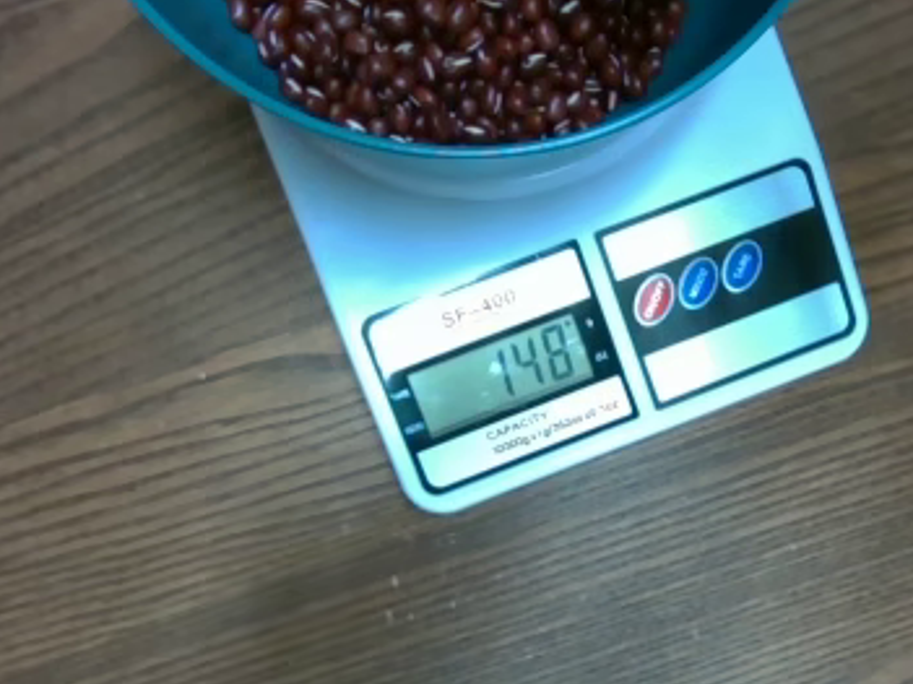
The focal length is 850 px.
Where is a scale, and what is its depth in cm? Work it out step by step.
Position in the image: (570, 315)
Opposite edges: (336, 319), (812, 138)
Size in the image = √((812 - 336)² + (319 - 138)²) = 509 px
Actual size ≈ 15.1 cm
Distance from the camera = focal length × actual size / size in the image = 850 × 15.1 / 509 = 25.2 cm
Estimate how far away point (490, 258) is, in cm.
24.6
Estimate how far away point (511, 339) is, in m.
0.249
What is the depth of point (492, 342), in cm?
24.9
